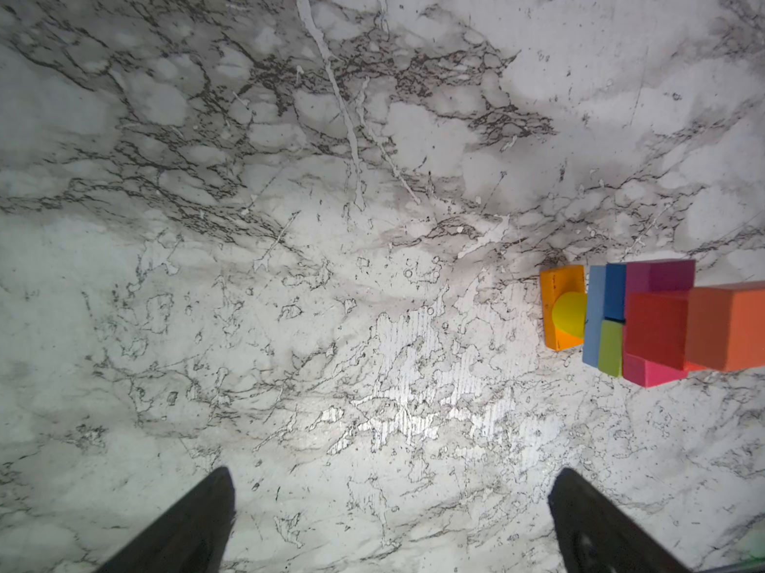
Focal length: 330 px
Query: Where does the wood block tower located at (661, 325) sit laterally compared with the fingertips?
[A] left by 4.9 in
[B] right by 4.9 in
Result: B
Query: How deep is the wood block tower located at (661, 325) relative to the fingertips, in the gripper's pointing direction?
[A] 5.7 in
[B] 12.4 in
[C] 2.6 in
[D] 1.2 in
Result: C
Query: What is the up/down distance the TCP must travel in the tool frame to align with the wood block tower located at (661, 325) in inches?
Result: up by 0.4 in
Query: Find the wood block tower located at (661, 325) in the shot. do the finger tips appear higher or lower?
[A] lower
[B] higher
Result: A
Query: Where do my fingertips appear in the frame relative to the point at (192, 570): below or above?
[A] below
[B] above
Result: B
